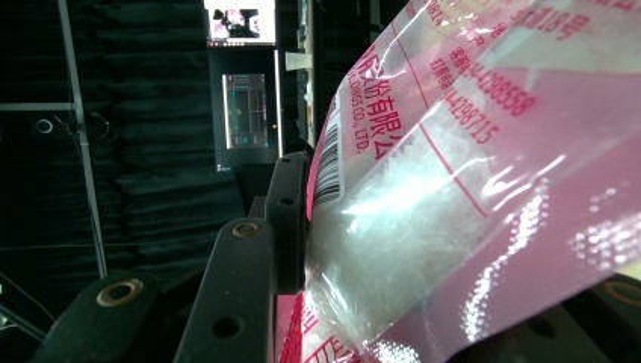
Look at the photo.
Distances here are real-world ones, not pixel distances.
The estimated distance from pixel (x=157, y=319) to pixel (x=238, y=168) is 1.7 metres.
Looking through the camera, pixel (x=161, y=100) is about 1.8 metres away.
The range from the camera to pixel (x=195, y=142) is 1.9 metres.
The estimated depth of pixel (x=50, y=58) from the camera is 1.8 metres.
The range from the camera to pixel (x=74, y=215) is 1.9 metres.
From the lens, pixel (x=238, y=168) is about 1.7 metres away.
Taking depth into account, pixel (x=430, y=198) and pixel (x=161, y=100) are 2.1 metres apart.
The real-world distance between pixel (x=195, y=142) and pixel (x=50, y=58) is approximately 0.9 metres.
